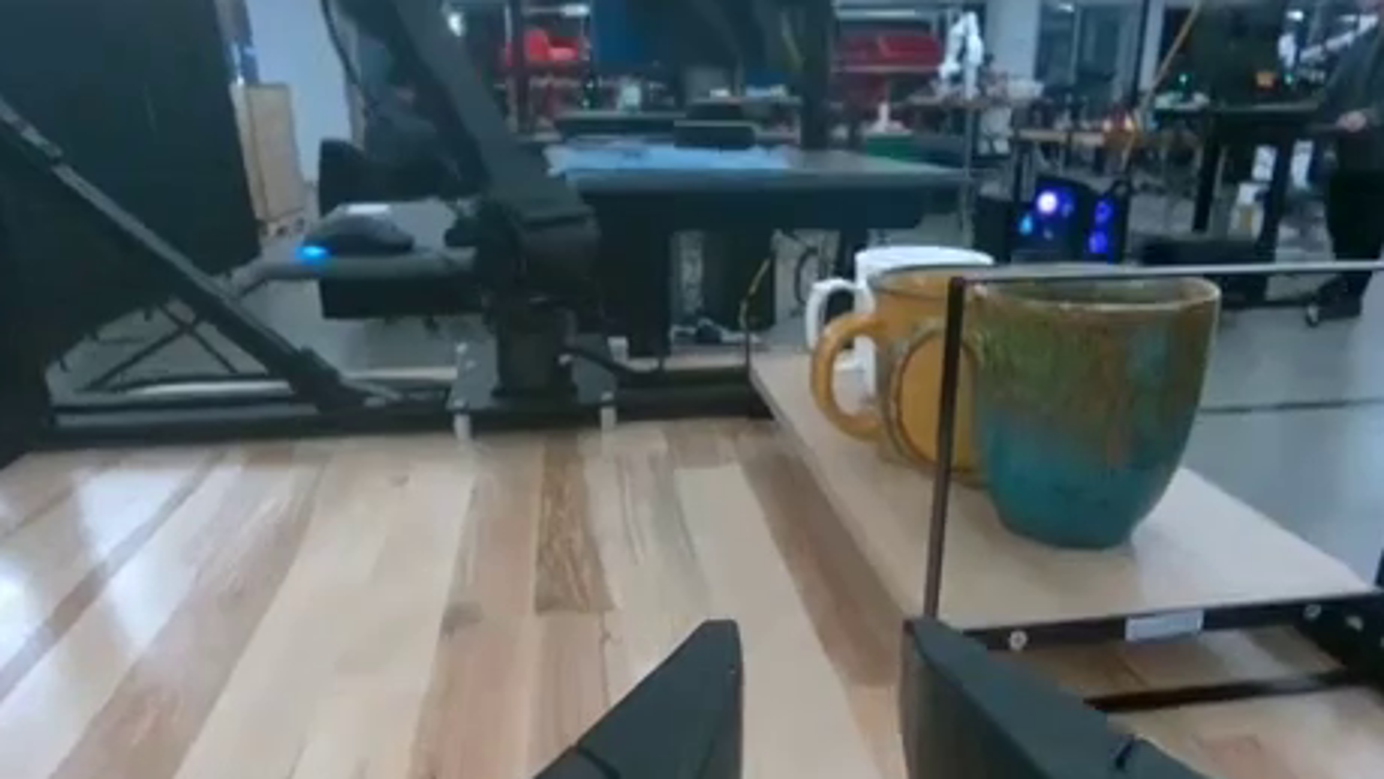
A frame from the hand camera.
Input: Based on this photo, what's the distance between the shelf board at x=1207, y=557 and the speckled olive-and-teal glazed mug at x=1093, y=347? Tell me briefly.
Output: I'd say 12.1 cm.
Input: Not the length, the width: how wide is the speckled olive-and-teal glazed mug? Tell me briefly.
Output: Something like 9.1 cm.
